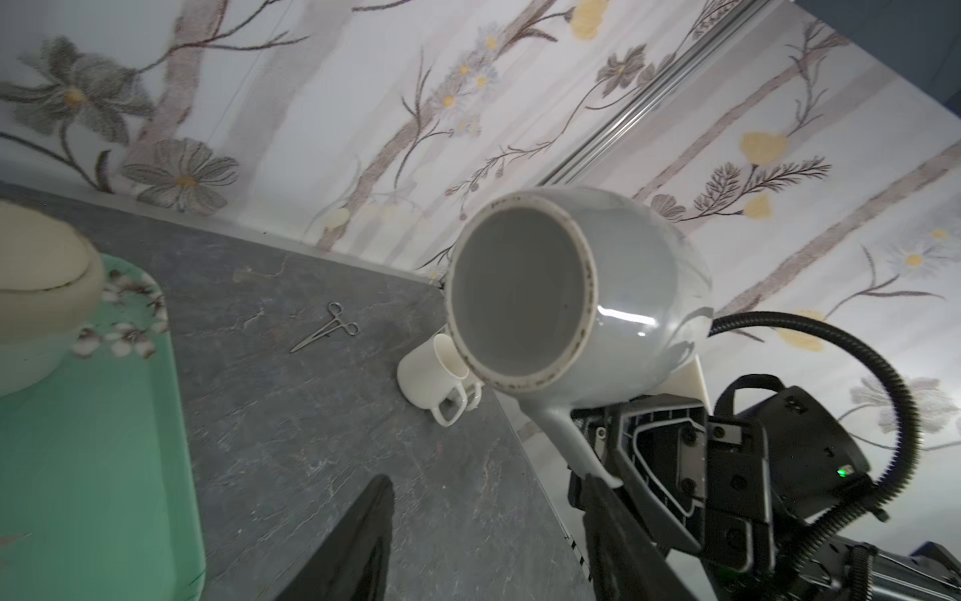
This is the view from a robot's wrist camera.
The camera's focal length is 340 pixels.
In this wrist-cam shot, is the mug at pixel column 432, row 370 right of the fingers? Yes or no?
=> No.
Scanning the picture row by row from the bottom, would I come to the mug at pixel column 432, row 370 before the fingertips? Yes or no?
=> No.
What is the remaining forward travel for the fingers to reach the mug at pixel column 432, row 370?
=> Around 35.2 cm.
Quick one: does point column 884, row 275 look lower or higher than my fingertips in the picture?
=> Higher.
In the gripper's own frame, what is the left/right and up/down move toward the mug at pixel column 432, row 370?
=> 8.6 cm to the left, 23.6 cm down.
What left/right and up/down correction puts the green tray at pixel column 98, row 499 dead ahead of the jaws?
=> 26.8 cm to the left, 13.1 cm down.
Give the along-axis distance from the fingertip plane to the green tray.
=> Around 8.9 cm.
